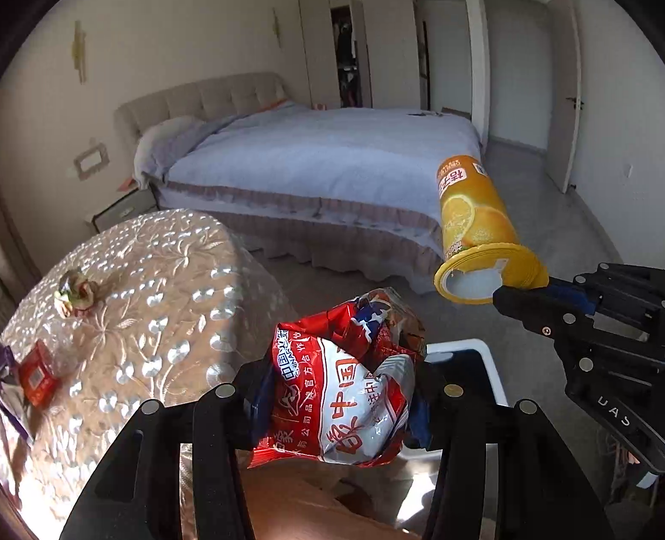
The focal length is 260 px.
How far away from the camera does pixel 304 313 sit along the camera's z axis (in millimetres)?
933

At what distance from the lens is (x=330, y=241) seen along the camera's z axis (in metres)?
0.970

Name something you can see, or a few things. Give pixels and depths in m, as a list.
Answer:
- crumpled red-and-white foil snack bag [340, 390]: 0.073 m

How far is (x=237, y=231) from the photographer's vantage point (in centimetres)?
122.3

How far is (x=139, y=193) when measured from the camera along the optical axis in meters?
1.263

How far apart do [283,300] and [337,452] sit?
338mm

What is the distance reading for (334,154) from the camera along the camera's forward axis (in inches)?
31.11

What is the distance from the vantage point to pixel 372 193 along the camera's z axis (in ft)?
2.472

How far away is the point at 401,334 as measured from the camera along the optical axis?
99 millimetres

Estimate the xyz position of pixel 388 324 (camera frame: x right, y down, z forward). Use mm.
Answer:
(21, 21, 96)

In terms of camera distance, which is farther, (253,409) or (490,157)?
(490,157)

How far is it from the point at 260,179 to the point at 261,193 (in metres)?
0.055

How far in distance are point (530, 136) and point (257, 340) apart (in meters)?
4.222

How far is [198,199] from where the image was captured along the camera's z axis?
1.198 metres

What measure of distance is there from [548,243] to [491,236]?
1522 mm

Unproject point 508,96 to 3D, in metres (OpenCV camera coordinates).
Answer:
(2.410, -2.436, 2.405)

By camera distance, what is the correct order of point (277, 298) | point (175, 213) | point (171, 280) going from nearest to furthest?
1. point (171, 280)
2. point (277, 298)
3. point (175, 213)

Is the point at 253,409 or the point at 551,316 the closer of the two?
the point at 253,409
